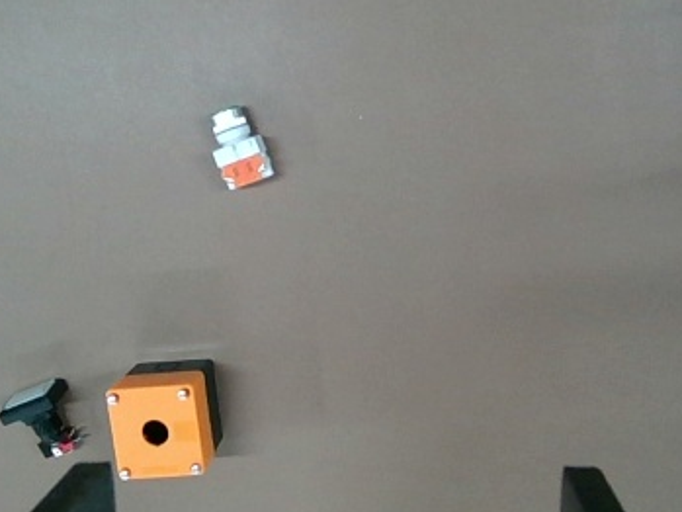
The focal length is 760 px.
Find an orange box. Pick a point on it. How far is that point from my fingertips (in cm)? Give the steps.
Where the fingertips would meet: pixel (337, 509), depth ≈ 16.4 cm
Orange box: pixel (165, 405), depth ≈ 60.4 cm
Ahead = object depth - fingertip depth = 60.4 - 16.4 = 44.0 cm
Right of the fingertips ≈ -16.6 cm
Down from the fingertips ≈ 8.3 cm
Straight-line distance = √(ahead² + right² + down²) = √(44.0² + (-16.6)² + 8.3²) = 47.8 cm
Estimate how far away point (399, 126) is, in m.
0.619
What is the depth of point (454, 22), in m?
0.605
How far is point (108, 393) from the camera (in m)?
0.606
